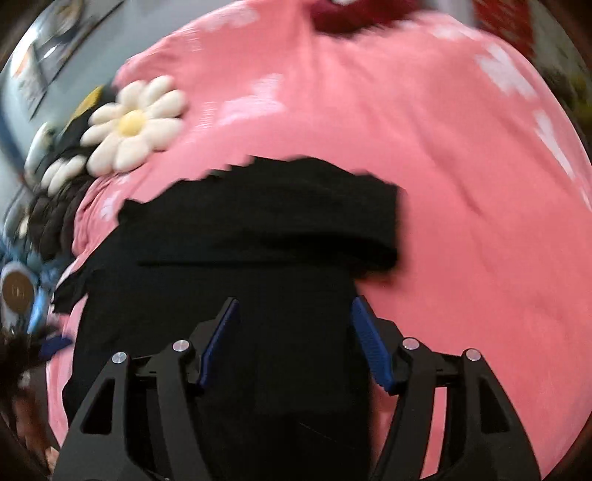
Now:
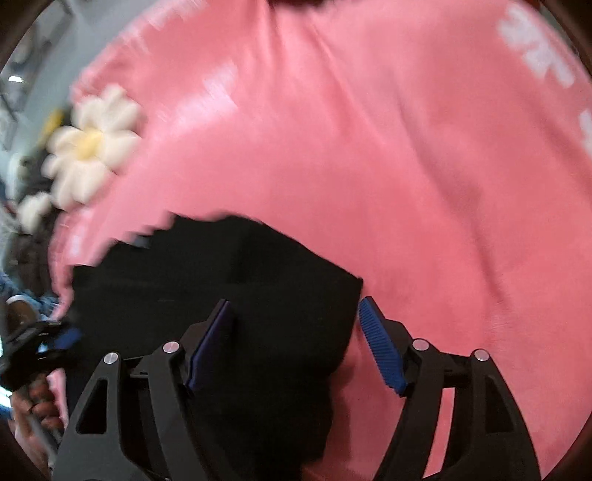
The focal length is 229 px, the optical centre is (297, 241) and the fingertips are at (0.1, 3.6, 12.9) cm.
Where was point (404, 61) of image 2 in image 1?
[416, 87]
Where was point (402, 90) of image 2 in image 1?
[415, 106]
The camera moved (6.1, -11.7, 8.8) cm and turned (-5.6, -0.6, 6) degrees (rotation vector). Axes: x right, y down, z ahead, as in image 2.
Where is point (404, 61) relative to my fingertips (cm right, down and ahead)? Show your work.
In image 1: (416, 87)
Lens distortion: too large to triangulate
Estimated depth: about 17.1 cm
Right of the camera: about 11.8 cm
Down from the camera: about -19.5 cm
Offset = (right, down, depth) - fingertips = (11.8, -19.5, 17.1) - (0.1, 3.6, 12.9) = (11.7, -23.1, 4.2) cm
Between the fingers? no
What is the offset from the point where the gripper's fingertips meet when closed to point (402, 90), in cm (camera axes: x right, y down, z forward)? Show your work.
In image 1: (415, 106)
Lens distortion: too large to triangulate
Estimated depth: about 18.7 cm
Right of the camera: about 11.3 cm
Down from the camera: about -16.2 cm
Offset = (right, down, depth) - fingertips = (11.3, -16.2, 18.7) - (0.1, 3.6, 12.9) = (11.2, -19.8, 5.8) cm
Between the fingers? no
